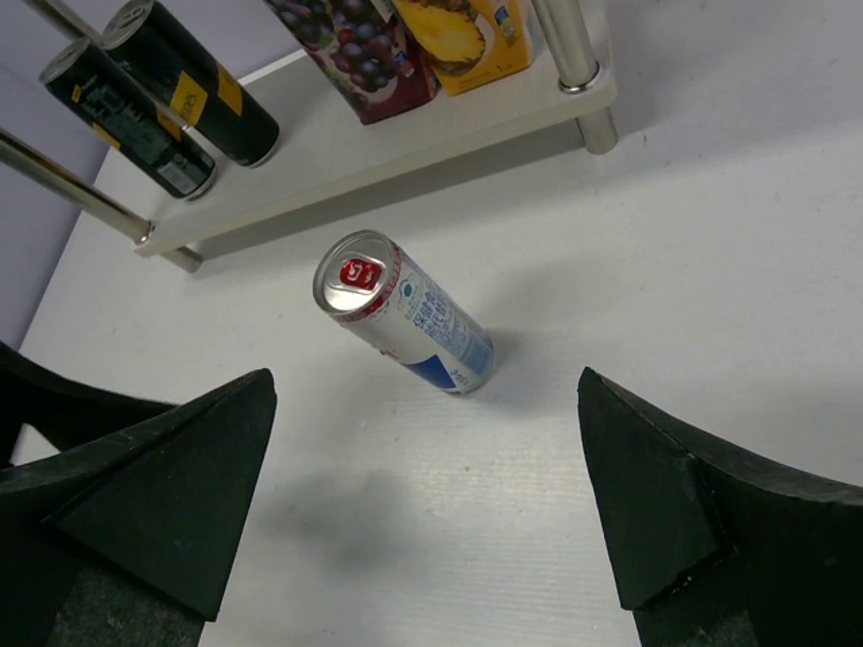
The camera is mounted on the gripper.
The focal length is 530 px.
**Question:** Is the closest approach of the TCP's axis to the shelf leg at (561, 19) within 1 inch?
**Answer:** No

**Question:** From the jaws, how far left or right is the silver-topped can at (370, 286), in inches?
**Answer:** 1.3 inches left

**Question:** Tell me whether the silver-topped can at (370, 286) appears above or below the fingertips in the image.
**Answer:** Above

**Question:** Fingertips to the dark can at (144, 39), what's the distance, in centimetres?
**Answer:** Roughly 39.2 centimetres

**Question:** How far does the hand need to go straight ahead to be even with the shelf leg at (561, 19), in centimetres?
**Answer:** Roughly 25.4 centimetres

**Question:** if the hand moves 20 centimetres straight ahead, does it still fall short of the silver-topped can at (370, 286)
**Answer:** No

